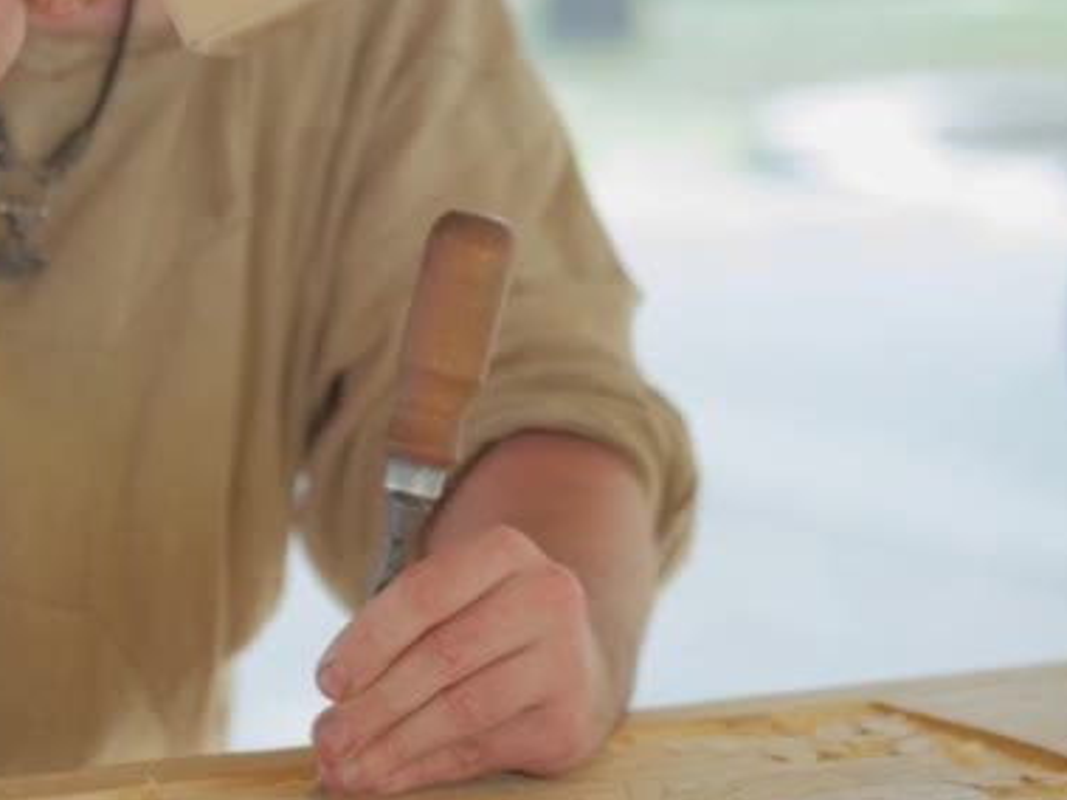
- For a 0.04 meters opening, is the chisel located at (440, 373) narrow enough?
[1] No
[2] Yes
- 2
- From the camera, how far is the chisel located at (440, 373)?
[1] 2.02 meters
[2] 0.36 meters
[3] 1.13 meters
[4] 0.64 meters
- 3
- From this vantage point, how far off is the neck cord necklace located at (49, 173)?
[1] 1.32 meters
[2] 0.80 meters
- 1
